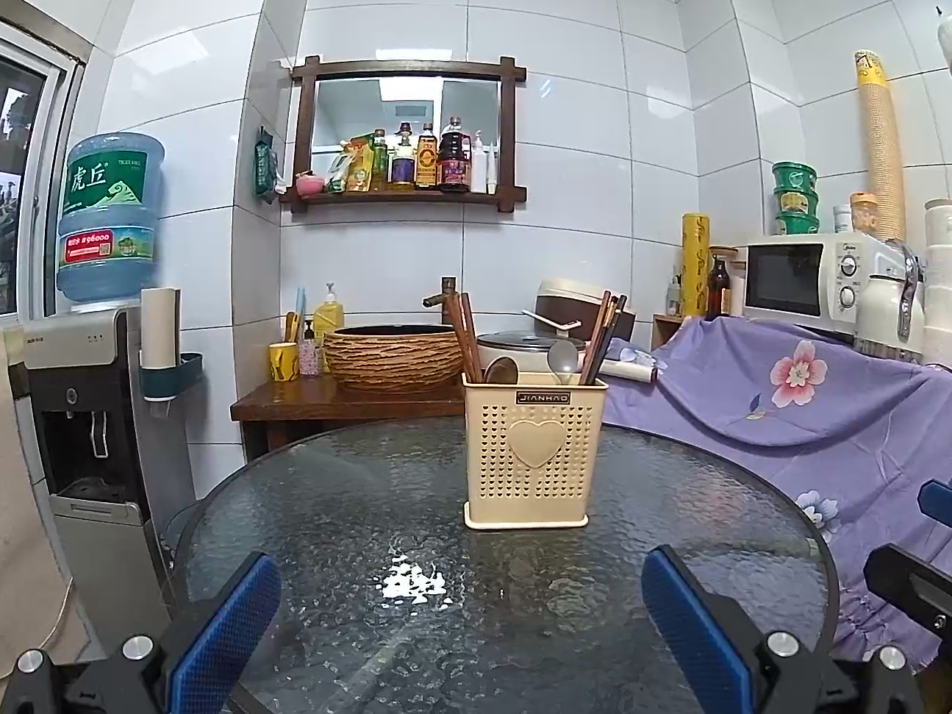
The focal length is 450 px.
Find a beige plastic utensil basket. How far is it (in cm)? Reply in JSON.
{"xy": [535, 429], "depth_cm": 43.8}
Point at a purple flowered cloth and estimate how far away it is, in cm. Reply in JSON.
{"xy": [841, 429], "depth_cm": 64.5}
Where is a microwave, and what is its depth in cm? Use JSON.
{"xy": [800, 279], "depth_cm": 87.6}
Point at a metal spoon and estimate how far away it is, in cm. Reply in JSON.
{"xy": [564, 356], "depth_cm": 48.2}
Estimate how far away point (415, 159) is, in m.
1.214
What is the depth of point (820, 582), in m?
0.329
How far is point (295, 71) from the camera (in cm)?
110.0
